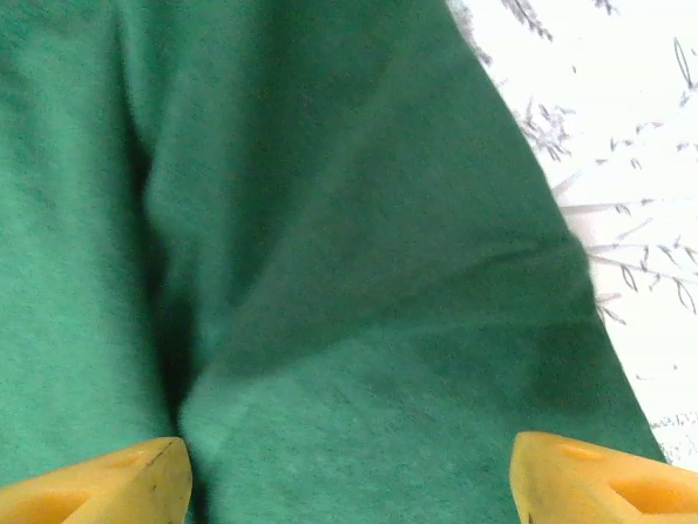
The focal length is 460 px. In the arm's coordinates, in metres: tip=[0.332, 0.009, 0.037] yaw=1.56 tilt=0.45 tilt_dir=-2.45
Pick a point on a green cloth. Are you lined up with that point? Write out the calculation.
Green cloth: pixel (266, 234)
Where the gripper would land: (375, 414)
Error right in the image ~ -0.026 m
Error up in the image ~ 0.045 m
Image right, in the arm's axes = (cos(yaw), sin(yaw)) = (cos(1.56), sin(1.56)) = (0.011, 1.000)
Image up, in the arm's axes = (-sin(yaw), cos(yaw)) = (-1.000, 0.011)
Move = error right * image right + error up * image up = -0.026 * (0.011, 1.000) + 0.045 * (-1.000, 0.011) = (-0.045, -0.026) m
Target = tip + move = (0.332, 0.009) + (-0.045, -0.026) = (0.287, -0.017) m
Length of the move = sqrt((-0.045)**2 + (-0.026)**2) = 0.052 m
Lined up (within 0.02 m)? 0.052 >= 0.02, so no
